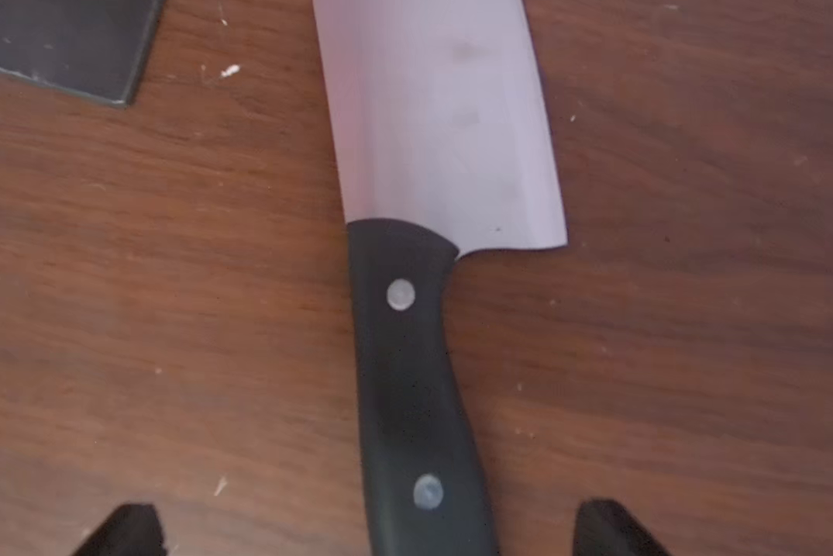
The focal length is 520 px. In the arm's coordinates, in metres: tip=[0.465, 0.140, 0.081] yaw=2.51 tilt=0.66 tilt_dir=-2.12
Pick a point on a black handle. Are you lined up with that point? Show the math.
Black handle: pixel (434, 543)
Going straight down, the gripper lands at: (362, 457)
Offset right in the image ~ 0.018 m
Offset up in the image ~ -0.018 m
Image right, in the arm's axes = (cos(yaw), sin(yaw)) = (cos(2.51), sin(2.51)) = (-0.807, 0.590)
Image up, in the arm's axes = (-sin(yaw), cos(yaw)) = (-0.590, -0.807)
Move = offset right * image right + offset up * image up = 0.018 * (-0.807, 0.590) + (-0.018) * (-0.590, -0.807) = (-0.004, 0.025) m
Goal = tip + move = (0.465, 0.140) + (-0.004, 0.025) = (0.461, 0.165) m
Distance to move = sqrt((-0.004)**2 + 0.025**2) = 0.025 m
Lined up (within 0.02 m)? 0.025 >= 0.02, so no
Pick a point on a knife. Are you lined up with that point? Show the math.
Knife: pixel (449, 188)
Going straight down, the gripper lands at: (362, 457)
Offset right in the image ~ 0.025 m
Offset up in the image ~ 0.071 m
Image right, in the arm's axes = (cos(yaw), sin(yaw)) = (cos(2.51), sin(2.51)) = (-0.807, 0.590)
Image up, in the arm's axes = (-sin(yaw), cos(yaw)) = (-0.590, -0.807)
Move = offset right * image right + offset up * image up = 0.025 * (-0.807, 0.590) + 0.071 * (-0.590, -0.807) = (-0.062, -0.043) m
Goal = tip + move = (0.465, 0.140) + (-0.062, -0.043) = (0.403, 0.097) m
Distance to move = sqrt((-0.062)**2 + (-0.043)**2) = 0.075 m
Lined up (within 0.02 m)? 0.075 >= 0.02, so no
